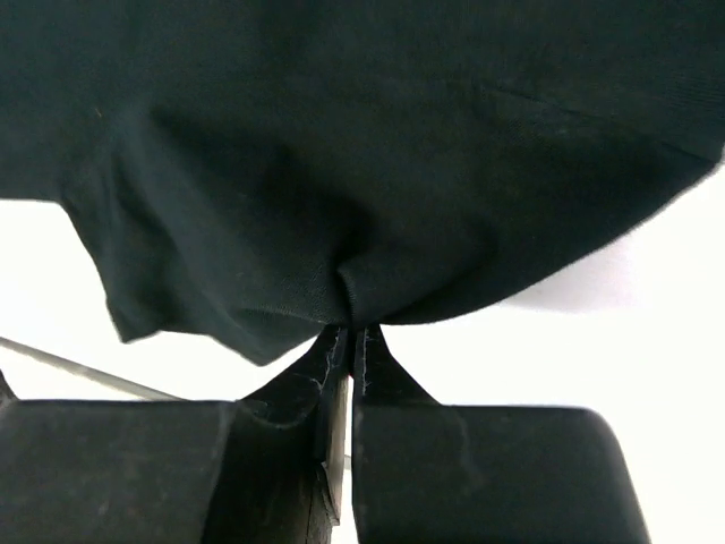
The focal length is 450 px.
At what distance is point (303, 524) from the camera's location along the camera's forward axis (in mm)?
63

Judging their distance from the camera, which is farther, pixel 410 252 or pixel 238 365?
pixel 238 365

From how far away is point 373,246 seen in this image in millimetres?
144

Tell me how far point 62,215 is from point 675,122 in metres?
0.26

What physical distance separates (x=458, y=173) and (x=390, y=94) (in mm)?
29

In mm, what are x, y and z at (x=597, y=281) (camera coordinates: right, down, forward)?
(68, 4, 133)

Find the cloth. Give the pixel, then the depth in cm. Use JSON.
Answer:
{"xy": [341, 149], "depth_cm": 13.5}

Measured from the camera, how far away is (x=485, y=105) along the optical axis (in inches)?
4.49

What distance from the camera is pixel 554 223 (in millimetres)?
124

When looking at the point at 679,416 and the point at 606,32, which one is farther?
the point at 679,416

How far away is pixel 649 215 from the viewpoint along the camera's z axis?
11.6 cm

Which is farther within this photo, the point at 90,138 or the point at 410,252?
the point at 90,138

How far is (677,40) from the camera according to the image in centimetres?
9.5

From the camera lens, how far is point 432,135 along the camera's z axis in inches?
4.83

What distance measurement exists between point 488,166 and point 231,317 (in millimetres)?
116

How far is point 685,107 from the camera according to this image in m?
0.10

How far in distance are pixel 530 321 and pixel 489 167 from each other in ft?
0.19

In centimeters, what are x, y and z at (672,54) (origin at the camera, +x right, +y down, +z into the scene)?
(6.6, -4.7, 9.6)
